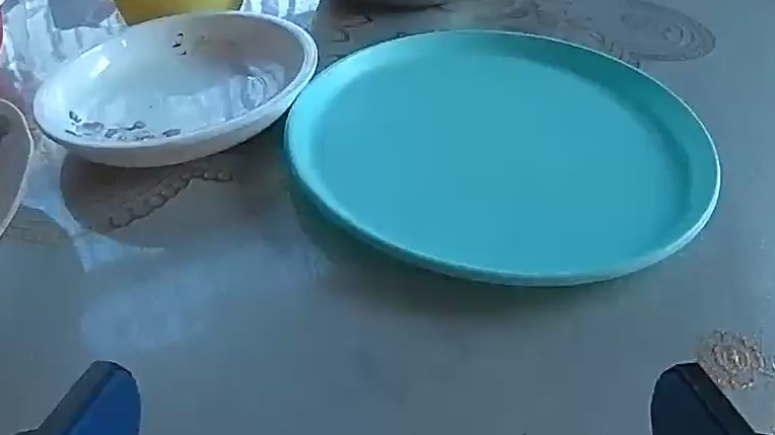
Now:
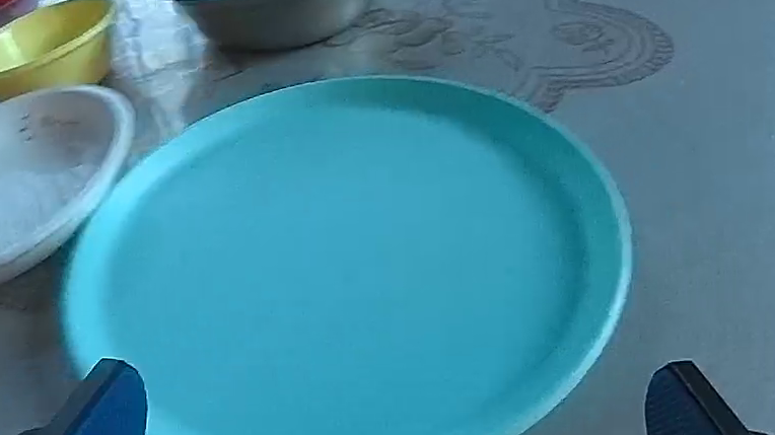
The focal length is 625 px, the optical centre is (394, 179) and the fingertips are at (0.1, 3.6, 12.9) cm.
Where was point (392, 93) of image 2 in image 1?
[518, 46]
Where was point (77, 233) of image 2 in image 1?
[279, 123]
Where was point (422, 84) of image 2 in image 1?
[543, 41]
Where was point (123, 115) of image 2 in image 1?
[303, 34]
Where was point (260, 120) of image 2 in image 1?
[421, 53]
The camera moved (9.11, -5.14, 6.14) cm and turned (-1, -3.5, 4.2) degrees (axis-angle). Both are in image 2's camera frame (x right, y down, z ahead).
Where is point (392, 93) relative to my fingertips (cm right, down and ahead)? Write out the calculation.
In image 1: (518, 46)
Lens distortion: small
Corrected for the turn = (518, 46) rotated by (1, 3.5, -4.2) degrees = (548, 22)
Disparity in x = 548 − 392 = 156 px
Pixels from centre = 548 − 394 = 154 px
Depth = (focal length × move right − pixels from centre × move ahead) ÷ disparity = (625 × 9.11 − 154 × 6.14) ÷ 156 = (5693.75 − 945.56) ÷ 156 = 4748.19 ÷ 156 = 30.4 cm
Right of the camera = (x − centre x) × depth ÷ focal length = (392 − 394) × 30.4 ÷ 625 = -0.1 cm
Down from the camera = (y − centre y) × depth ÷ focal length = (93 − 179) × 30.4 ÷ 625 = -4.2 cm
Offset = (right, down, depth) − fingertips = (-0.1, -4.2, 30.4) − (0.1, 3.6, 12.9) = (-0.2, -7.8, 17.5) cm
Would closing now pinch that exact spot? no
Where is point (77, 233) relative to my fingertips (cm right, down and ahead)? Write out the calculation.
In image 1: (279, 123)
Lens distortion: too large to triangulate
Estimated depth ≈ 23.7 cm
Right of the camera ≈ -13.3 cm
Down from the camera ≈ 2.3 cm
Offset = (right, down, depth) − fingertips = (-13.3, 2.3, 23.7) − (0.1, 3.6, 12.9) = (-13.4, -1.3, 10.8) cm
Would closing now pinch that exact spot? no
